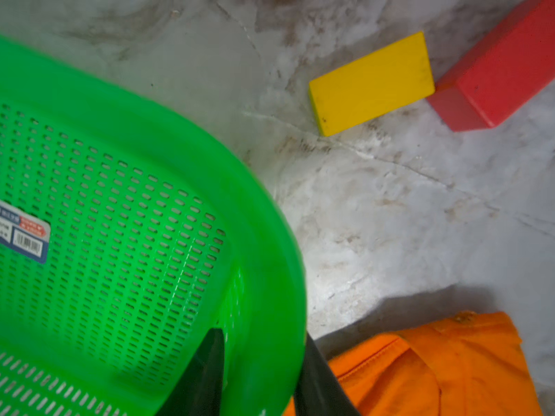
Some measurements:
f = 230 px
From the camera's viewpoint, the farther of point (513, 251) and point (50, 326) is point (50, 326).
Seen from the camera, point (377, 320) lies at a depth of 0.175 m.
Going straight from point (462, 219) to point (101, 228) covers 0.243 m.
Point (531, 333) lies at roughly 0.170 m from the camera.
